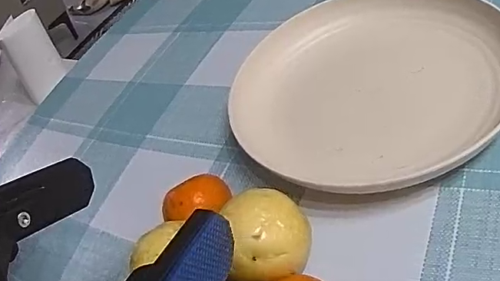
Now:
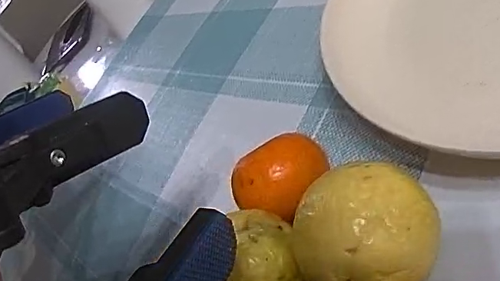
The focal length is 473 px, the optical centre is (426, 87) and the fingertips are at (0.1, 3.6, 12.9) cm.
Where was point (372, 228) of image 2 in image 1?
[269, 225]
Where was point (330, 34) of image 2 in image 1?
[235, 108]
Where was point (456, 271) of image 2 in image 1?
[321, 265]
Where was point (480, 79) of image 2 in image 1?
[341, 143]
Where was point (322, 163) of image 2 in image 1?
[227, 194]
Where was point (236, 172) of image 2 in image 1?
[168, 197]
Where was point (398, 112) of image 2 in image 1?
[284, 161]
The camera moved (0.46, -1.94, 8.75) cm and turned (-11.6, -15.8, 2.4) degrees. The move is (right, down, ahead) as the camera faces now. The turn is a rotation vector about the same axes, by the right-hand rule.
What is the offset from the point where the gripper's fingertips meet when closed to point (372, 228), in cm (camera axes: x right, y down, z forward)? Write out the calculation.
Match in image 1: (269, 225)
Lens distortion: too large to triangulate
Depth by eye ≈ 13.7 cm
Right of the camera = (x − centre x) × depth ÷ focal length = (372 − 426) × 13.7 ÷ 473 = -1.6 cm
Down from the camera = (y − centre y) × depth ÷ focal length = (228 − 87) × 13.7 ÷ 473 = 4.1 cm
Offset = (right, down, depth) − fingertips = (-1.6, 4.1, 13.7) − (0.1, 3.6, 12.9) = (-1.7, 0.5, 0.8) cm
Would closing now pinch that exact spot? maybe
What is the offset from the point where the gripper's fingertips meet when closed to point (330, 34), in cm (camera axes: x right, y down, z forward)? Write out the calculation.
Match in image 1: (235, 108)
Lens distortion: too large to triangulate
Depth by eye ≈ 22.6 cm
Right of the camera = (x − centre x) × depth ÷ focal length = (330 − 426) × 22.6 ÷ 473 = -4.6 cm
Down from the camera = (y − centre y) × depth ÷ focal length = (34 − 87) × 22.6 ÷ 473 = -2.5 cm
Offset = (right, down, depth) − fingertips = (-4.6, -2.5, 22.6) − (0.1, 3.6, 12.9) = (-4.7, -6.1, 9.7) cm
Would closing now pinch that exact spot? no
